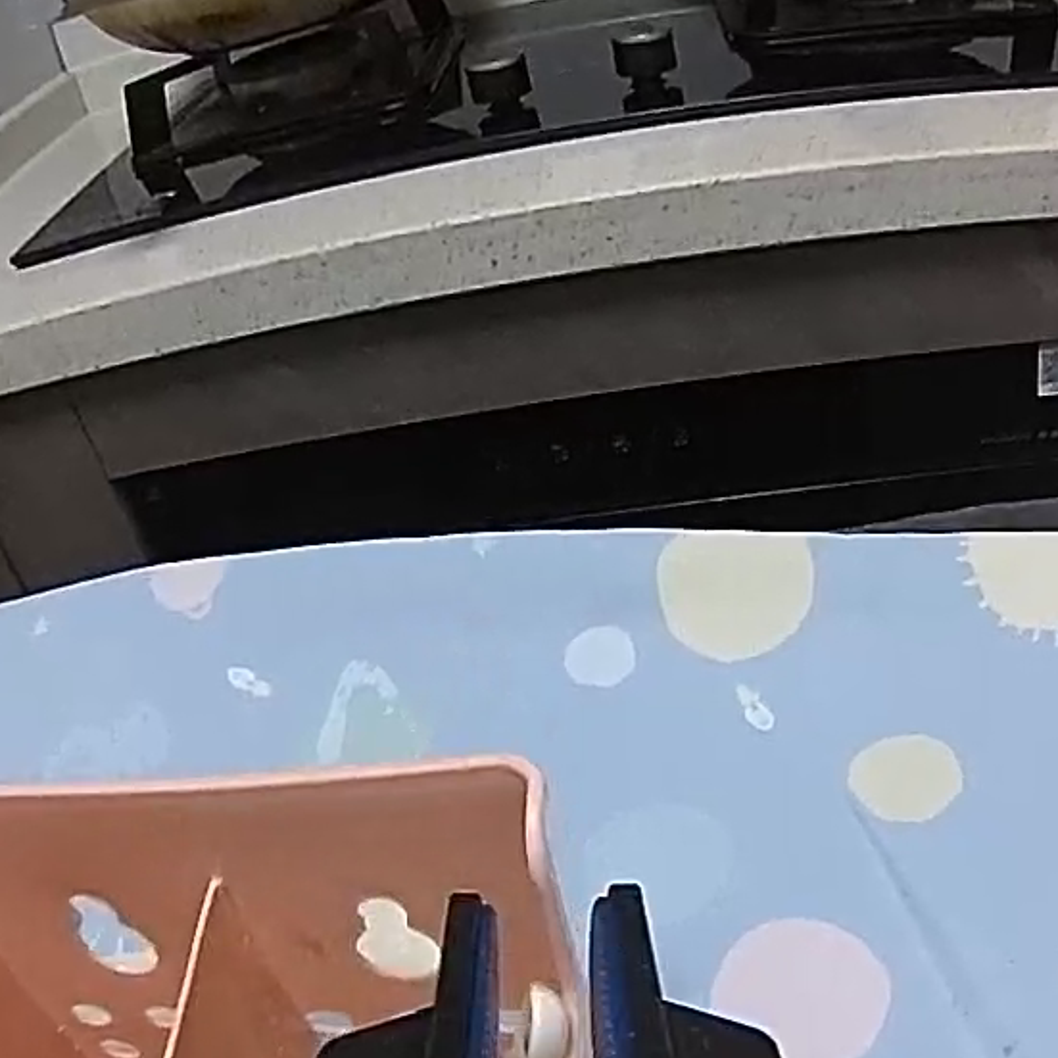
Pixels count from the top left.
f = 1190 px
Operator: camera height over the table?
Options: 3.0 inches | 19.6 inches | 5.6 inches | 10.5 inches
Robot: 10.5 inches
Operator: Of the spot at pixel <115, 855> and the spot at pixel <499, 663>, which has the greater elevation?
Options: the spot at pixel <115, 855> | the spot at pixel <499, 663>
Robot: the spot at pixel <115, 855>
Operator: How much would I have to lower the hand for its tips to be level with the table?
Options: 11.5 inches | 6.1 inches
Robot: 6.1 inches
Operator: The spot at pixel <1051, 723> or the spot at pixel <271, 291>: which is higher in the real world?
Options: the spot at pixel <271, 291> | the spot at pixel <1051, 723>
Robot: the spot at pixel <271, 291>
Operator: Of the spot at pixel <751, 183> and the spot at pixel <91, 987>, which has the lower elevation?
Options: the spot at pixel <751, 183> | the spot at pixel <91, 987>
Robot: the spot at pixel <751, 183>
